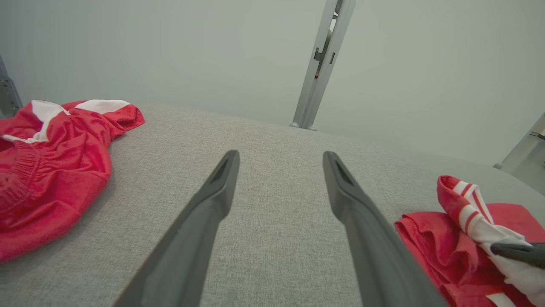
[INFO] distance camera to point column 354, row 221: 7 centimetres.
[INFO] point column 120, row 76 rearward offset from point column 200, row 217: 58 centimetres.
[INFO] camera range to point column 121, row 260: 16 centimetres.
[INFO] point column 290, row 170 depth value: 29 centimetres.
